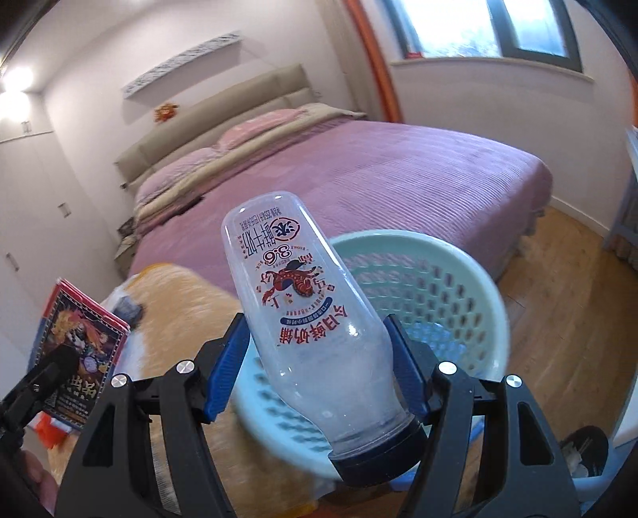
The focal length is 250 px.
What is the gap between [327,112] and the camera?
1.545 meters

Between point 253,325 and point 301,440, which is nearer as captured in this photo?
point 253,325

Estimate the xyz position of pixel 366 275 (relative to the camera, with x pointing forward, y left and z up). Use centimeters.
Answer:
(33.0, -6.5, -2.3)

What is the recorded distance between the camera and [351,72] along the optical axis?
189.2 centimetres

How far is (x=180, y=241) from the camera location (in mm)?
958

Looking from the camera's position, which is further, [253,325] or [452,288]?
[452,288]

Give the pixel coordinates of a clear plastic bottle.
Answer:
(303, 315)

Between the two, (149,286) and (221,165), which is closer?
(149,286)

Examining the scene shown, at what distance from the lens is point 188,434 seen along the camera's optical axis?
4.3 centimetres

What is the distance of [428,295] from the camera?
29.3cm

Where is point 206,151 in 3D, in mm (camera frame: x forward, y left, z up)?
(1471, 778, 750)

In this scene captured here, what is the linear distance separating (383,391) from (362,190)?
0.710 meters

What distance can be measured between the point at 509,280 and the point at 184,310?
3.924ft

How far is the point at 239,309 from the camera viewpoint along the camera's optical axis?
0.932ft

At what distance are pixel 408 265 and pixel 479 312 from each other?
112 millimetres

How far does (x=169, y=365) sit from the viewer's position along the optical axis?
20.9 cm

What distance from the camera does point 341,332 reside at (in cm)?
9.5

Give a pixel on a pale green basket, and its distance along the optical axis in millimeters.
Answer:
(471, 279), 210 millimeters

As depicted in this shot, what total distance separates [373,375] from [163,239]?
129.9 cm
